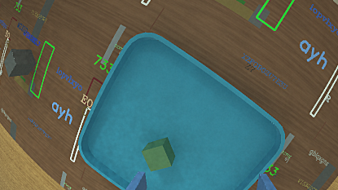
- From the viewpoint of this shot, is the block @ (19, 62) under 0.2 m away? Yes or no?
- No.
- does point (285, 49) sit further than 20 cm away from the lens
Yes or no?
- Yes.
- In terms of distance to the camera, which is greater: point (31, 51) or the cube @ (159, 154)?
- Point (31, 51) is the farther one.
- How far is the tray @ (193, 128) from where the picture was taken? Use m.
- About 0.302 m from the camera.
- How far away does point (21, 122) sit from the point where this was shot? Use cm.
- 39.4 cm or so.
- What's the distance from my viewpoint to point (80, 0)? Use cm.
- About 32.0 cm from the camera.
